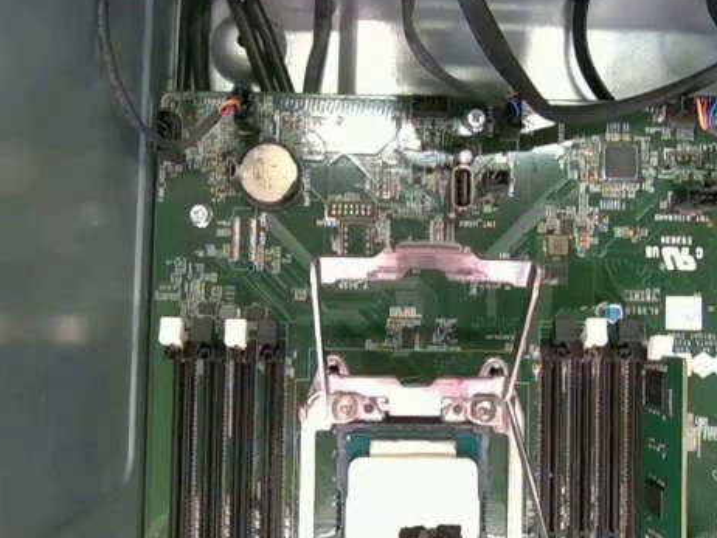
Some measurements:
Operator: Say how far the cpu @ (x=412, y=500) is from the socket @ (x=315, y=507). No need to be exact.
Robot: roughly 3 cm
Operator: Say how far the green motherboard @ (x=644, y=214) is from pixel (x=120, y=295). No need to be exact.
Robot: roughly 18 cm
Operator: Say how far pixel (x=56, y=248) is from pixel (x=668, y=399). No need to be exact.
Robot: roughly 18 cm
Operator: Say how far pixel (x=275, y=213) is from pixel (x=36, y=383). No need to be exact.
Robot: roughly 10 cm
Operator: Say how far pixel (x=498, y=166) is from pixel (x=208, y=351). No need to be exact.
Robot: roughly 12 cm
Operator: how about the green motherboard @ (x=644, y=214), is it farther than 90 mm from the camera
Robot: yes
